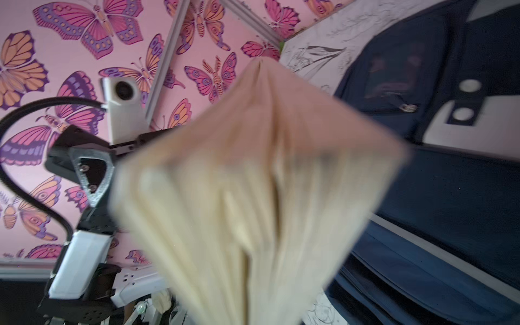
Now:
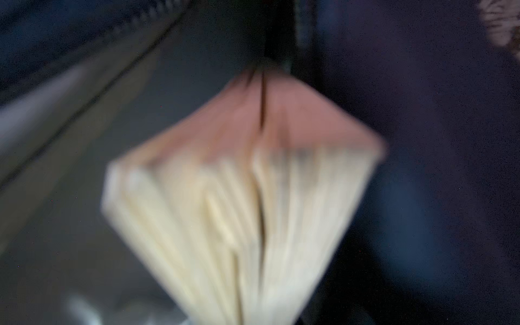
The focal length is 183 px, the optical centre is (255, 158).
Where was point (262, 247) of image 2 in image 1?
moved
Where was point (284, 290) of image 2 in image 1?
moved
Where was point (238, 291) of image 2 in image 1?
moved
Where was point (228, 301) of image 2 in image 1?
moved
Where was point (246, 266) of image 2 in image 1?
moved
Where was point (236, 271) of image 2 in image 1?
moved
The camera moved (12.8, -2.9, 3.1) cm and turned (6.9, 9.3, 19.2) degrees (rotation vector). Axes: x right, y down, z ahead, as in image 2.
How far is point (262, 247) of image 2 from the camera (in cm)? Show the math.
Same point in image 1: it moved, so can't triangulate
Depth by eye ~ 6.0 cm
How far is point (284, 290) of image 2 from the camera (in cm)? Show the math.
Same point in image 1: it moved, so can't triangulate
Depth by eye ~ 6.4 cm
